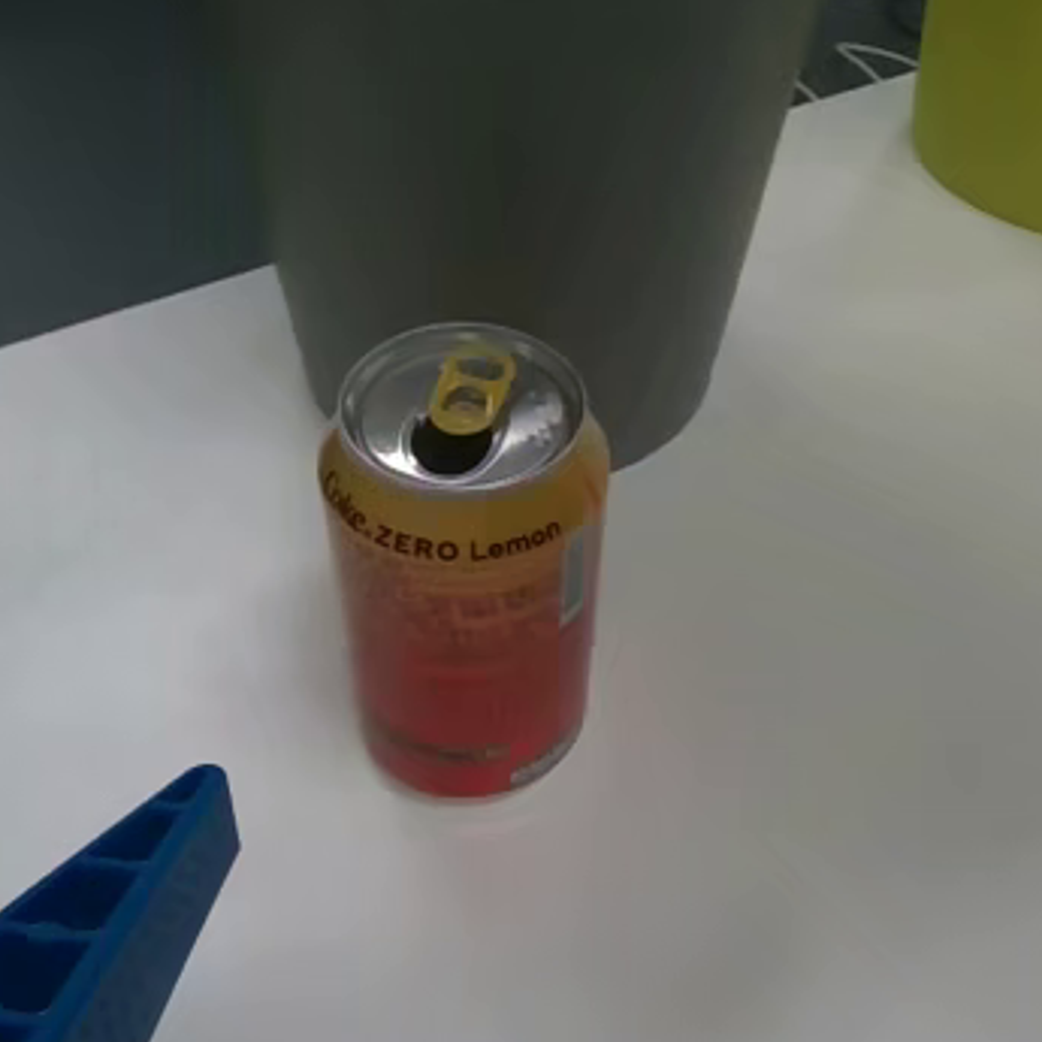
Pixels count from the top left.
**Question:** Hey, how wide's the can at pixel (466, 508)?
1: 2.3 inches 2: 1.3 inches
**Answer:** 1

